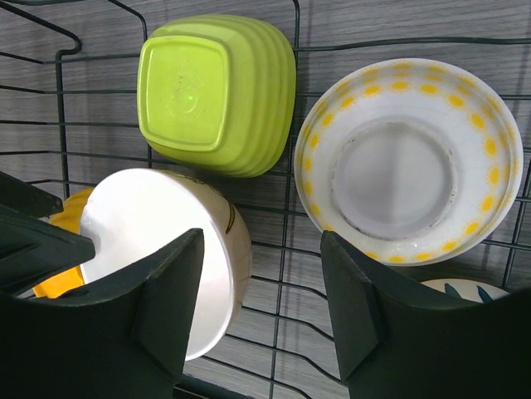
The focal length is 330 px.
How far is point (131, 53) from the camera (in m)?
0.27
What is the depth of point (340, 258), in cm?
11.2
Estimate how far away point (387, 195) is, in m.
0.14
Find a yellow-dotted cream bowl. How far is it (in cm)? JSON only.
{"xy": [410, 154], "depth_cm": 13.7}
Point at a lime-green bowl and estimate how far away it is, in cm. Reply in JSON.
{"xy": [216, 74], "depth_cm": 17.0}
